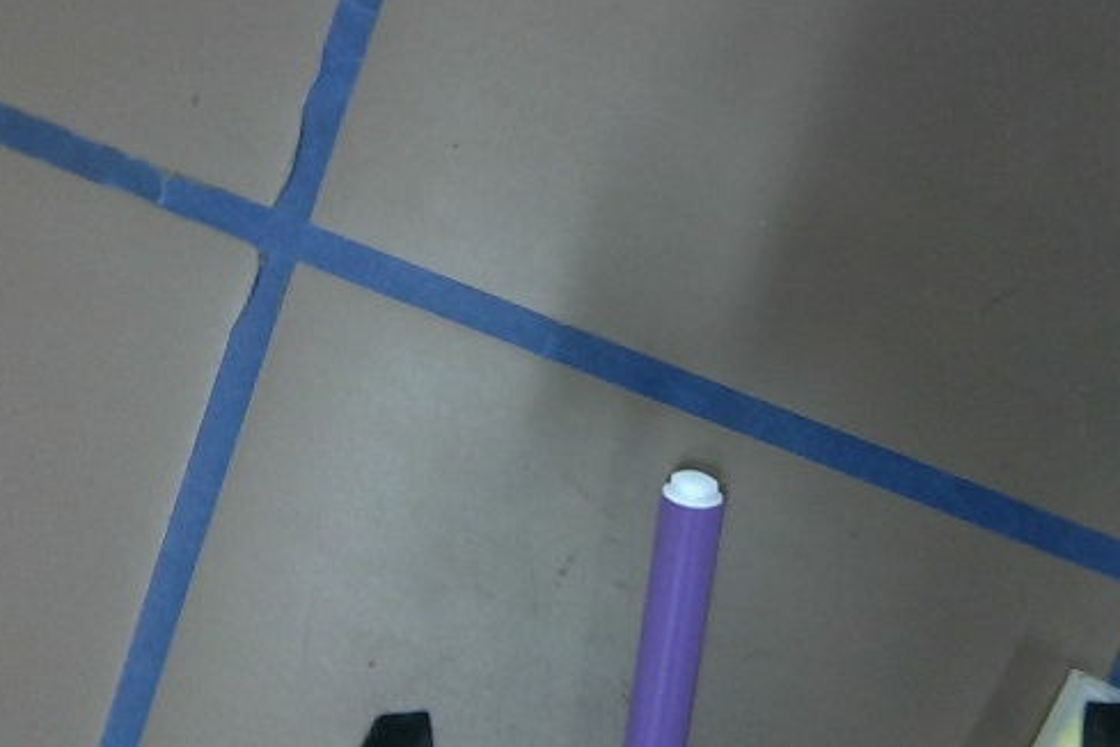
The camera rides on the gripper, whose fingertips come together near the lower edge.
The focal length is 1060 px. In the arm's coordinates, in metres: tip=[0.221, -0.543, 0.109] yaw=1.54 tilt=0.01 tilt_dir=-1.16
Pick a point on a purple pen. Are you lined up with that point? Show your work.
Purple pen: pixel (690, 516)
Going straight down, the gripper lands at: (725, 531)
Offset right in the picture ≈ -0.009 m
Offset up in the picture ≈ 0.005 m
Picture right, in the arm's axes = (cos(yaw), sin(yaw)) = (cos(1.54), sin(1.54)) = (0.031, 1.000)
Picture up, in the arm's axes = (-sin(yaw), cos(yaw)) = (-1.000, 0.031)
Move = offset right × picture right + offset up × picture up = -0.009 × (0.031, 1.000) + 0.005 × (-1.000, 0.031) = (-0.005, -0.009) m
Target = tip + move = (0.221, -0.543) + (-0.005, -0.009) = (0.216, -0.552) m
Distance to move = √((-0.005)² + (-0.009)²) = 0.010 m
Lined up (within 0.02 m)? 0.010 < 0.02, so yes
